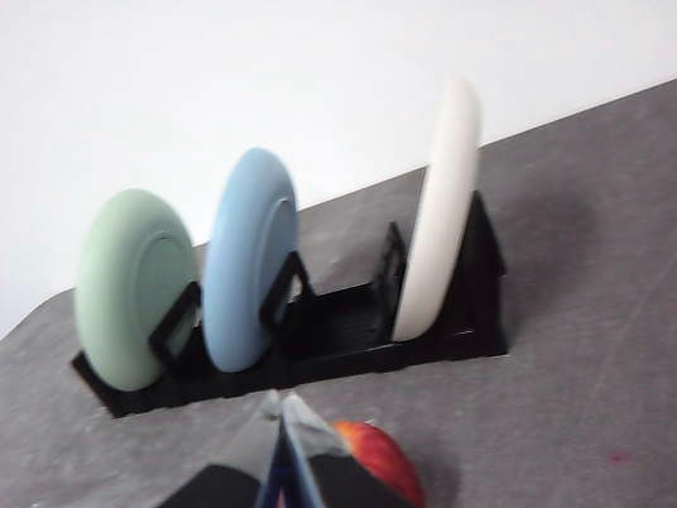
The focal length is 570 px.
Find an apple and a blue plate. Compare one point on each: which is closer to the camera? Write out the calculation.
Apple: at (371, 447), depth ≈ 30.5 cm
Blue plate: at (254, 236), depth ≈ 42.2 cm
Comparison: 30.5 < 42.2
Closer to the camera: apple
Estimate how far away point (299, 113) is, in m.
0.78
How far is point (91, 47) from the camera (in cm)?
79.9
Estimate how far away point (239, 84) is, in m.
0.77
